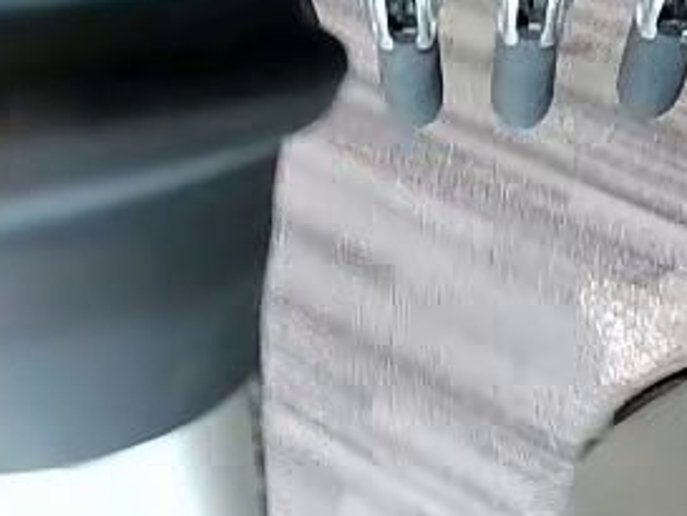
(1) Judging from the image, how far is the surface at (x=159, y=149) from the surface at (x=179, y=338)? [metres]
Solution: 0.026m
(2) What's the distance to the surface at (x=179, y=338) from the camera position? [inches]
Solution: 3.5in
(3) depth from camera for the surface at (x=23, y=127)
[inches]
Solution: 2.6in
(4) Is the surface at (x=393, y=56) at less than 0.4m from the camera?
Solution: yes
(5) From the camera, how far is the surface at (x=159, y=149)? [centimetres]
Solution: 7.2cm
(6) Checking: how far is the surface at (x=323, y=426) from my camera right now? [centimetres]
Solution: 72.0cm
